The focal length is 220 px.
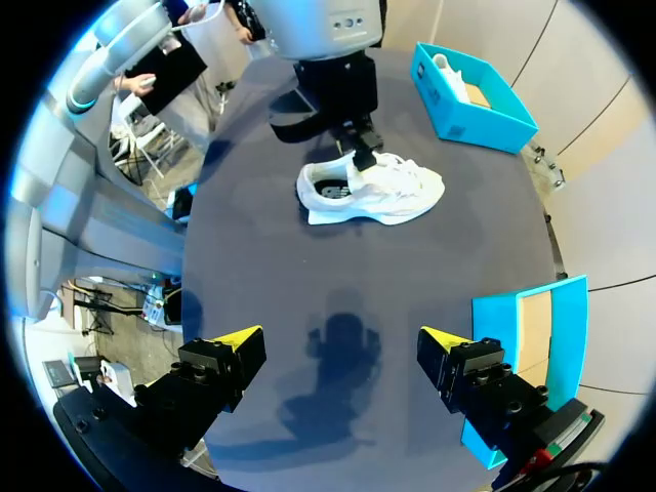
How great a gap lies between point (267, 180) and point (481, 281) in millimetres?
524

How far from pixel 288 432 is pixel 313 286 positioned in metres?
0.33

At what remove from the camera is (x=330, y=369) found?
36.4 centimetres

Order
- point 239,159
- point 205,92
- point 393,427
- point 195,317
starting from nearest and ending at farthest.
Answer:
point 393,427 → point 195,317 → point 239,159 → point 205,92

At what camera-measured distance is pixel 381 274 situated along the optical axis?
0.40 metres

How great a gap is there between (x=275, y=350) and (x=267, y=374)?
5.9 centimetres

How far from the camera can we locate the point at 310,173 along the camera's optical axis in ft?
1.12

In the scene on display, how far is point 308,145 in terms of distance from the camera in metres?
0.47

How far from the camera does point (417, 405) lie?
340 millimetres

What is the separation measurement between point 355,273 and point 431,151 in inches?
14.05

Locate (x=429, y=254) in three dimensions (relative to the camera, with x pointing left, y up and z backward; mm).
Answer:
(-175, -5, -408)

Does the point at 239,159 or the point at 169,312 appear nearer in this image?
the point at 239,159

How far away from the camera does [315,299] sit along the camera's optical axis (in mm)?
393

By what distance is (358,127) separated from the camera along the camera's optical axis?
0.660 feet

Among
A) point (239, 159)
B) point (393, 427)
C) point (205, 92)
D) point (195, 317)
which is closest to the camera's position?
point (393, 427)

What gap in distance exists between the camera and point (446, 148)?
46.7cm

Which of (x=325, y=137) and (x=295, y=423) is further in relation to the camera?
(x=325, y=137)

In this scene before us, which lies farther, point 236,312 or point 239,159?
point 239,159

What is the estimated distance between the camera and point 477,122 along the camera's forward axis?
0.39 metres

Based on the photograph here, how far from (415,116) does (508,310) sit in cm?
53.1

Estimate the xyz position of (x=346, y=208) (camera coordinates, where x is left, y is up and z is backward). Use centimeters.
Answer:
(-0.8, 7.6, -37.0)

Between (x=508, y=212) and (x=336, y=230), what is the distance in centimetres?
44.2

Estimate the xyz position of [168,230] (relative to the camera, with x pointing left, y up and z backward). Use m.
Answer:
(0.658, 0.083, -0.620)
